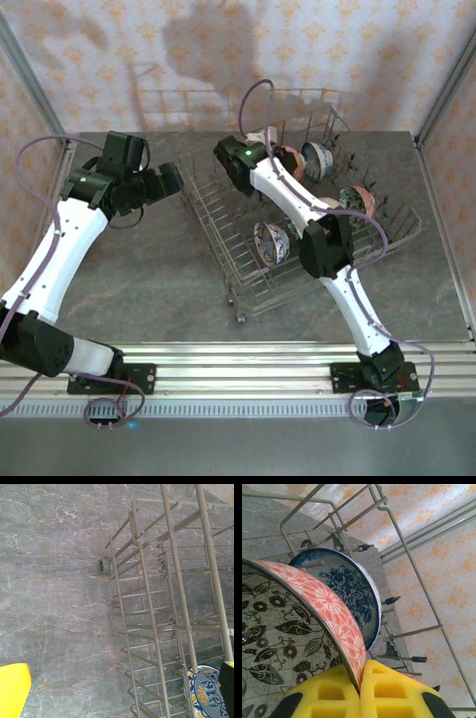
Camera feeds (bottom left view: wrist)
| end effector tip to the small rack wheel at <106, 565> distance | 9.8 in |
